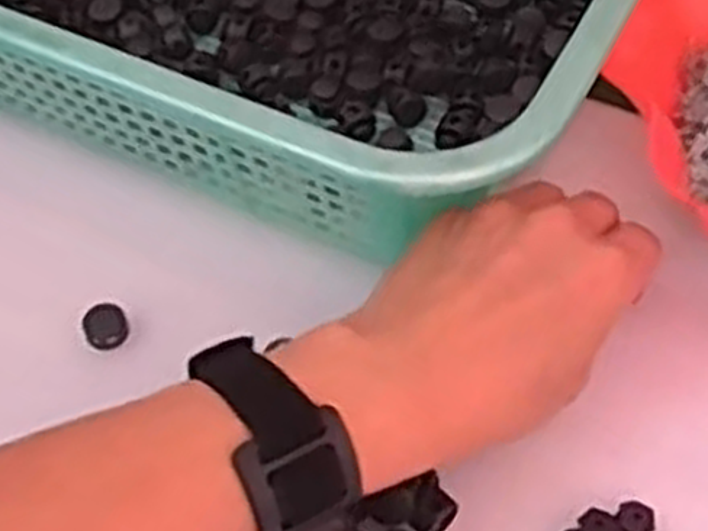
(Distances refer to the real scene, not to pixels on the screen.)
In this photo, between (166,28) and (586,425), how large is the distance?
0.28 meters

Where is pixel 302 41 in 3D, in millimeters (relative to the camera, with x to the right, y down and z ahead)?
(-25, -109, 556)

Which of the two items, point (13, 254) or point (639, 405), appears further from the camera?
point (13, 254)

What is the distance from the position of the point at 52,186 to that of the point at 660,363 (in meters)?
0.28

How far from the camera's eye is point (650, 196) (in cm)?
49.1

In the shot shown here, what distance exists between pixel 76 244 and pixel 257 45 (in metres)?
0.13

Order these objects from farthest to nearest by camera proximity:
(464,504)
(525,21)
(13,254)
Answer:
(525,21)
(13,254)
(464,504)

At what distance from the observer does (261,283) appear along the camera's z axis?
0.50m

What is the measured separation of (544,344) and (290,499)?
0.10 metres

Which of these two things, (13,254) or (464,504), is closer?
(464,504)

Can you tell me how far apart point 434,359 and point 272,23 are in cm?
24.3

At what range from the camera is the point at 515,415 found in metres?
0.39

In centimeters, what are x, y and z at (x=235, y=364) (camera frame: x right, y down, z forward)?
(-3.7, 3.1, 37.6)

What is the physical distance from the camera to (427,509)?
1.374 feet

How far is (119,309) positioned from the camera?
0.48m

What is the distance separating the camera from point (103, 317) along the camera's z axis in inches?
18.91

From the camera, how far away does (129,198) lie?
52.9 centimetres

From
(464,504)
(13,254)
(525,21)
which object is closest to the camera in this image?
(464,504)

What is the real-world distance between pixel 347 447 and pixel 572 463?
0.11 metres

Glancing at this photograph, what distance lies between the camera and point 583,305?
0.39 m

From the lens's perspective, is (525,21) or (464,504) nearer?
(464,504)

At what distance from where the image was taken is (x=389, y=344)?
384mm

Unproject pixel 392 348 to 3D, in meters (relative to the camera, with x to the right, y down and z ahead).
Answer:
(0.013, 0.027, 0.383)
